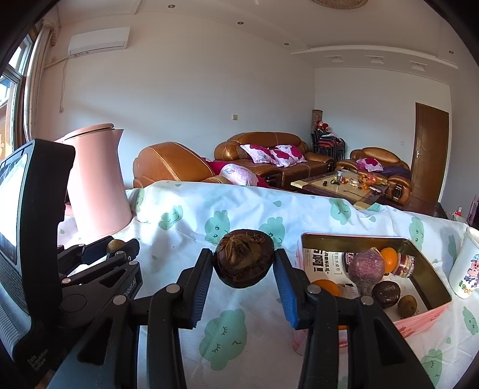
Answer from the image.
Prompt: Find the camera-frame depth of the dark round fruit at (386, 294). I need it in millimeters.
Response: 144 mm

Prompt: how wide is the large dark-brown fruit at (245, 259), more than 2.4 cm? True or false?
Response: true

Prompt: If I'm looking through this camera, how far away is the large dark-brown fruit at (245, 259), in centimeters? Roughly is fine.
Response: 11 cm

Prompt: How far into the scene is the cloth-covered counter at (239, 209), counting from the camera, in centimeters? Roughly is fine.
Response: 32 cm

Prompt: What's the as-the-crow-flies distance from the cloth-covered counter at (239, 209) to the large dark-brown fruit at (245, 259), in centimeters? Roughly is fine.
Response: 21 cm

